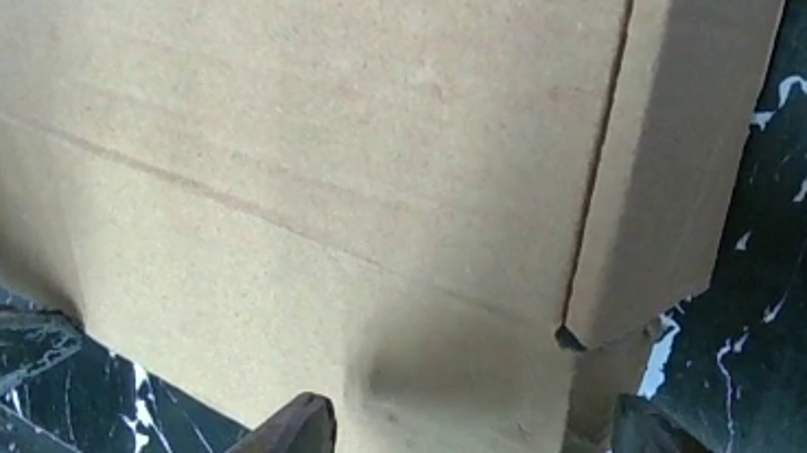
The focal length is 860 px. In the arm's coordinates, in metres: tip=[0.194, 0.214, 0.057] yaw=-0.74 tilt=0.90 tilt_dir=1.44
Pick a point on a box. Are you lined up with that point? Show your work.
Box: at (324, 57)
Going straight down, the gripper lands at: (475, 420)
Offset right in the image ≈ -0.021 m
Offset up in the image ≈ 0.062 m
Image right, in the arm's axes = (cos(yaw), sin(yaw)) = (cos(-0.74), sin(-0.74)) = (0.738, -0.674)
Image up, in the arm's axes = (-sin(yaw), cos(yaw)) = (0.674, 0.738)
Move = offset right × image right + offset up × image up = -0.021 × (0.738, -0.674) + 0.062 × (0.674, 0.738) = (0.026, 0.060) m
New position = tip + move = (0.194, 0.214) + (0.026, 0.060) = (0.220, 0.274) m
Length of the move = √(0.026² + 0.060²) = 0.065 m
Lined up (within 0.02 m)? 0.065 ≥ 0.02, so no
